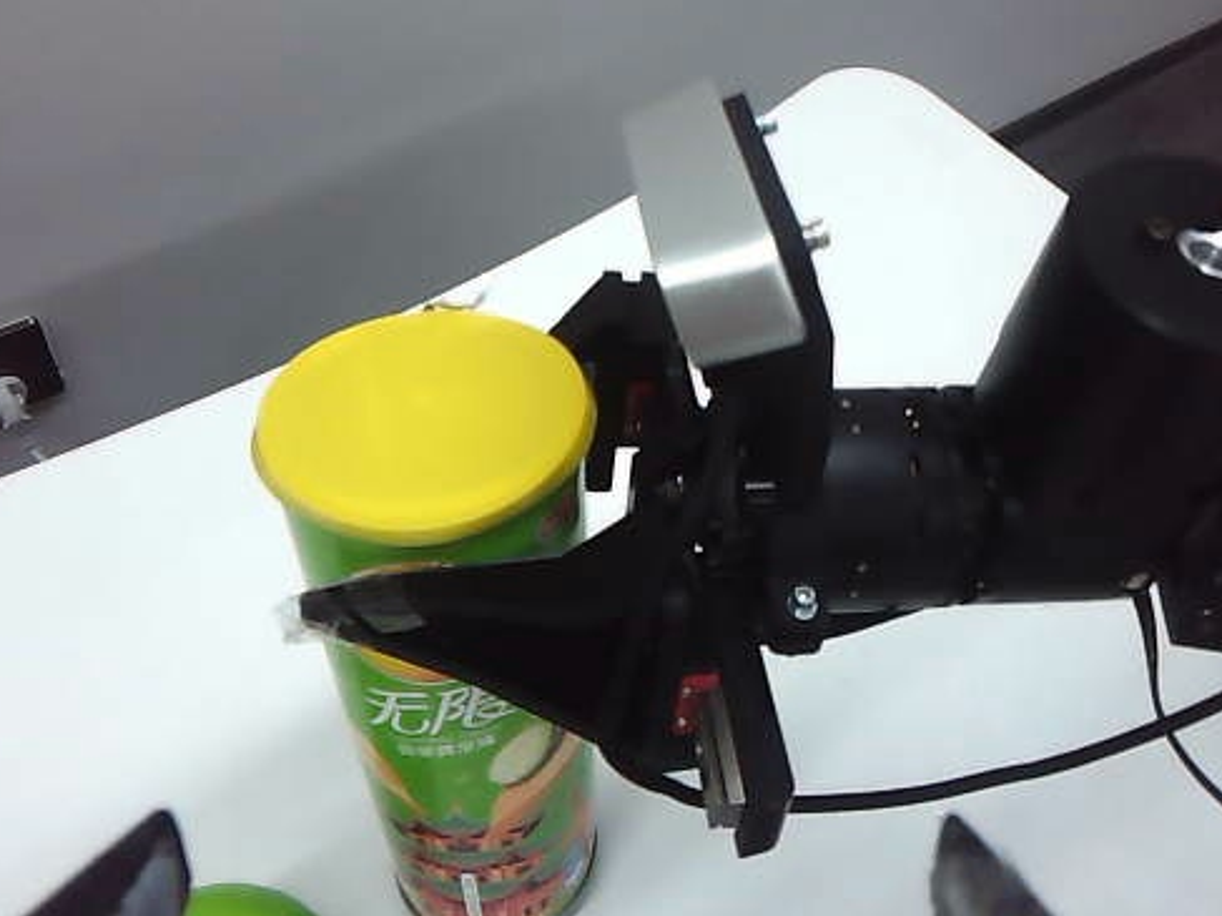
For a two-finger grasp, how wide is the yellow lid seen at (417,427)? (in cm)
Answer:
~7.0 cm
